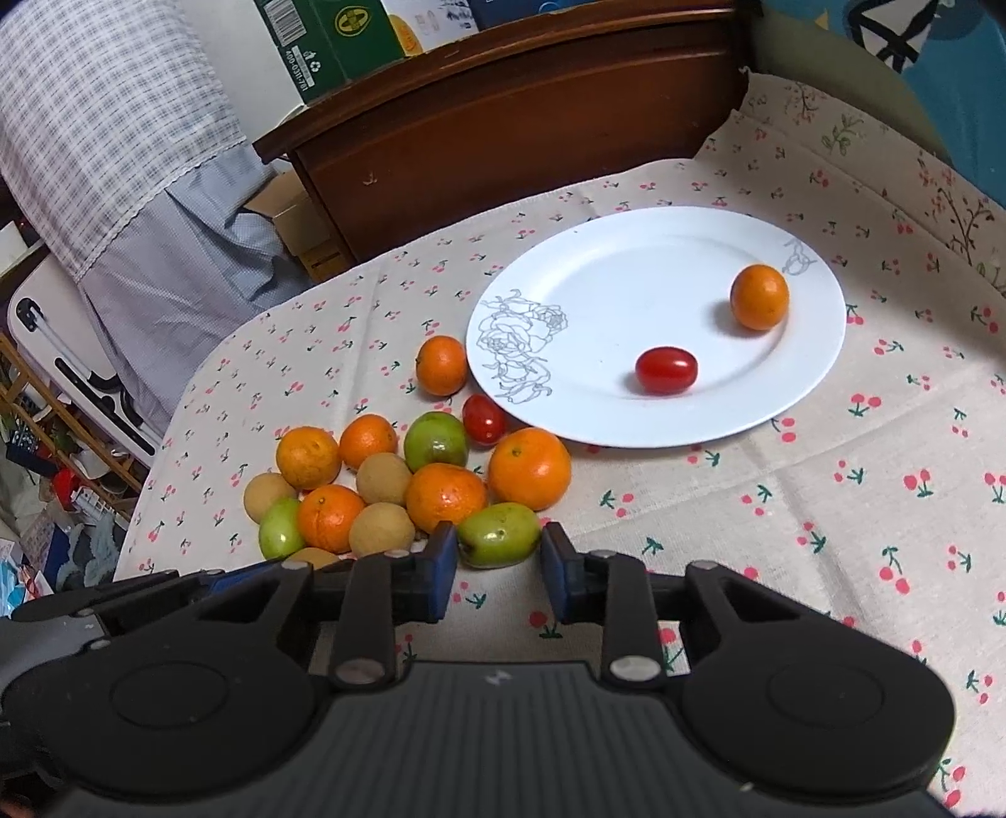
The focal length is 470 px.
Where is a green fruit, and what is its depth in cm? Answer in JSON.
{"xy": [501, 535], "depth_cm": 15.6}
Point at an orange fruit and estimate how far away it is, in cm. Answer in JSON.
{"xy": [529, 464], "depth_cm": 17.3}
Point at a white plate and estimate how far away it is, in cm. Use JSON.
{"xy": [560, 328], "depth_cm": 24.8}
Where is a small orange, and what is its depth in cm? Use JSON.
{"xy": [759, 294], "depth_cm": 17.9}
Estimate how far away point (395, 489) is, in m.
0.195
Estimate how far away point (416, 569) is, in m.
0.105
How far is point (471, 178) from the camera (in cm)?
40.1
